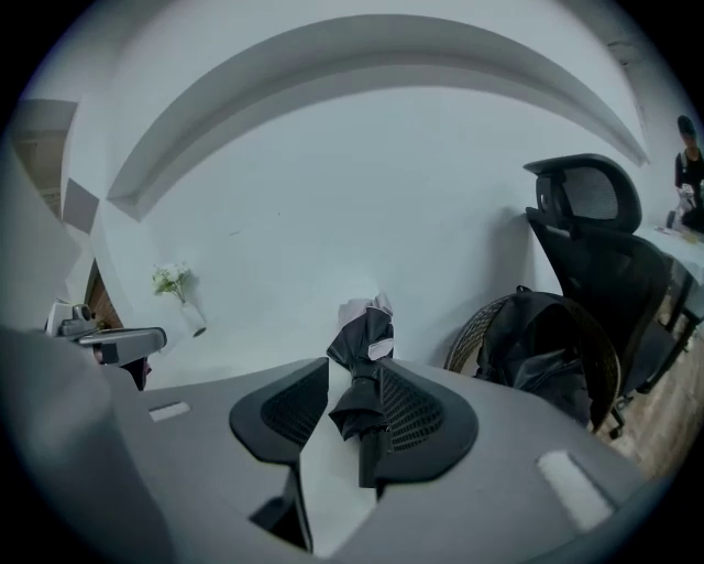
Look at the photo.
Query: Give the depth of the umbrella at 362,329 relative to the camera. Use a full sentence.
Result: Seen from the camera, the umbrella at 362,329 lies at a depth of 22.9 cm.
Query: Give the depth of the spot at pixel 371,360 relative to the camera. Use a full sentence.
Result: Seen from the camera, the spot at pixel 371,360 lies at a depth of 19.4 cm.
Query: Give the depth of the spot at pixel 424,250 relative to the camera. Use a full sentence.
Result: Seen from the camera, the spot at pixel 424,250 lies at a depth of 47.0 cm.
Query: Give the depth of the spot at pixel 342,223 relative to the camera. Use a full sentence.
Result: Seen from the camera, the spot at pixel 342,223 lies at a depth of 44.7 cm.
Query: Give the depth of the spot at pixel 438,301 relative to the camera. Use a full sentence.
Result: Seen from the camera, the spot at pixel 438,301 lies at a depth of 53.2 cm.
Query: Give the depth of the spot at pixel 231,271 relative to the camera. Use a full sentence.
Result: Seen from the camera, the spot at pixel 231,271 lies at a depth of 50.4 cm.
